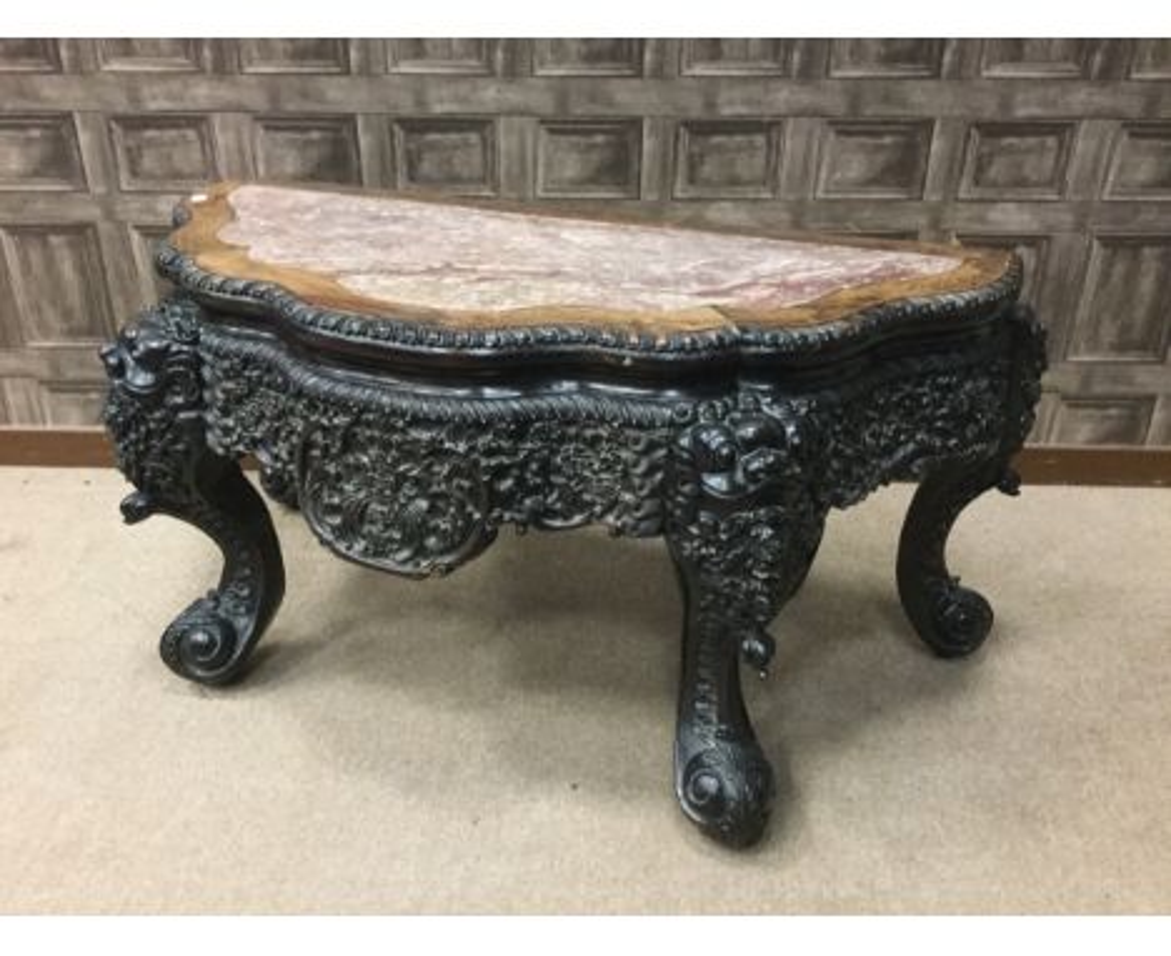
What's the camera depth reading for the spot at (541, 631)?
10.8 ft
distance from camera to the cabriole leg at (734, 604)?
8.4 ft
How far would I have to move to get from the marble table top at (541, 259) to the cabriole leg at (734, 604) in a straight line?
2.3 ft
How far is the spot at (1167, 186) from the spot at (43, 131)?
7.9 ft
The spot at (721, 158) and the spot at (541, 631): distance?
3.6 ft
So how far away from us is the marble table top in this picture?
9.2 ft
